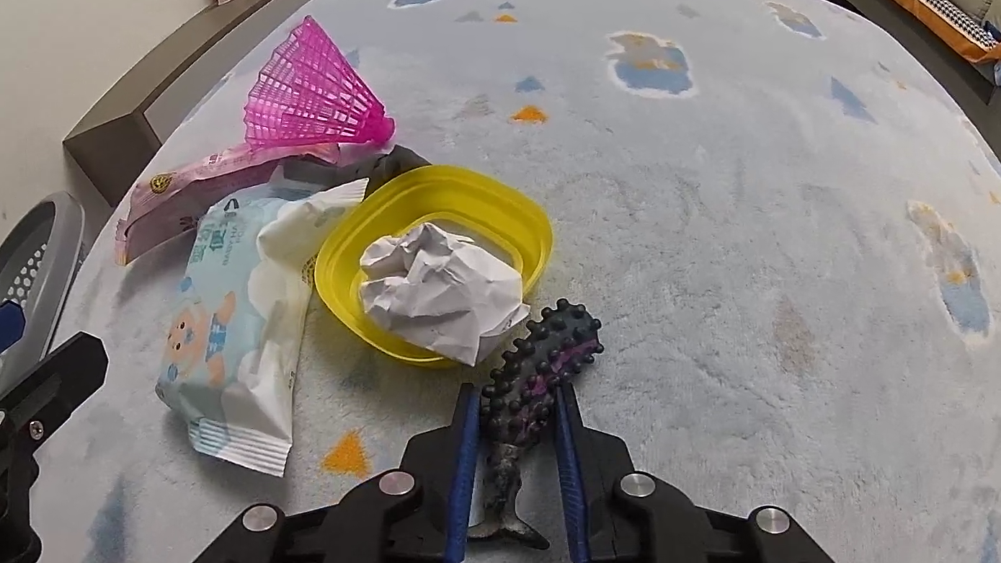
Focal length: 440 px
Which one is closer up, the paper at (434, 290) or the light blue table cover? paper
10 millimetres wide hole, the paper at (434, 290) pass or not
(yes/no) no
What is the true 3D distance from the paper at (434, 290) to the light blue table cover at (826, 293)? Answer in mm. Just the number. 145
